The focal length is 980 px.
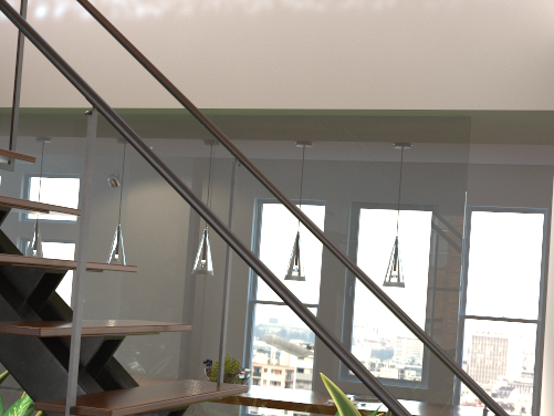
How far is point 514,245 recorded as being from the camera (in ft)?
28.5

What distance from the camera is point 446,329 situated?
4140 mm

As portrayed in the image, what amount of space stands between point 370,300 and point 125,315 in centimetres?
122

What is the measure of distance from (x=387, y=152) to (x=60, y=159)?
167 centimetres

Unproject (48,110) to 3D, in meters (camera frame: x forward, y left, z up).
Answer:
(4.88, 1.11, 0.47)

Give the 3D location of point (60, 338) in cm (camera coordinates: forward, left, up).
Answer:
(262, 57, -34)

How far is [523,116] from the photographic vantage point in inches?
162

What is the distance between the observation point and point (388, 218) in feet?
14.1

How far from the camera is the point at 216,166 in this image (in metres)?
4.61

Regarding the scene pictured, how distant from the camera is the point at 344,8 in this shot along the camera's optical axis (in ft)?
14.1

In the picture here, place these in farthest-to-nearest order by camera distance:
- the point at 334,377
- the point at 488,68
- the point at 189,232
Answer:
the point at 189,232 > the point at 334,377 > the point at 488,68

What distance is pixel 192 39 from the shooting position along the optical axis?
4557 millimetres

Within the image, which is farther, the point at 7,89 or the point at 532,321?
the point at 532,321

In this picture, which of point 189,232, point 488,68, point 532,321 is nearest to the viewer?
point 488,68

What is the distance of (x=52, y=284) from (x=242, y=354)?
1.83 meters

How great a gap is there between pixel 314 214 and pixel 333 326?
1.68ft

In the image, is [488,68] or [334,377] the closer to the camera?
[488,68]

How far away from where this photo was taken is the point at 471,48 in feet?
13.4

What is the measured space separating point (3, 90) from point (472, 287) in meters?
5.14

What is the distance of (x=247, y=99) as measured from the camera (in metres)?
4.42

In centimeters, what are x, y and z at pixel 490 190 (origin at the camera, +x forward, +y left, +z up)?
(871, -191, 15)

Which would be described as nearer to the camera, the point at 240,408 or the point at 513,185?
the point at 240,408

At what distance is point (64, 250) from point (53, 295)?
2.09 m
